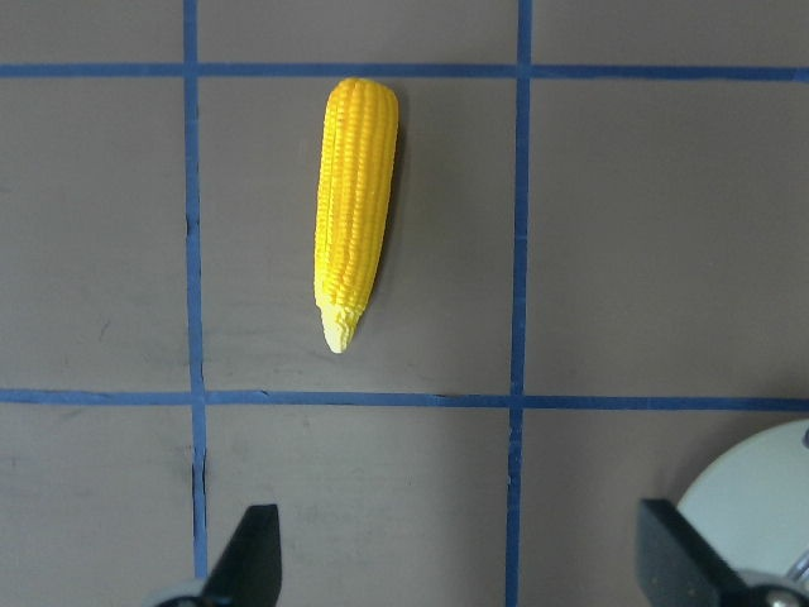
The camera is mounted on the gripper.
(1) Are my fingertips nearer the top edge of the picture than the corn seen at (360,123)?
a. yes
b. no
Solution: b
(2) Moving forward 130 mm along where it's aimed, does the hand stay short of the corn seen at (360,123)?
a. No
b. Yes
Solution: b
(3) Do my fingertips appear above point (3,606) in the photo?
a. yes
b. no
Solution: a
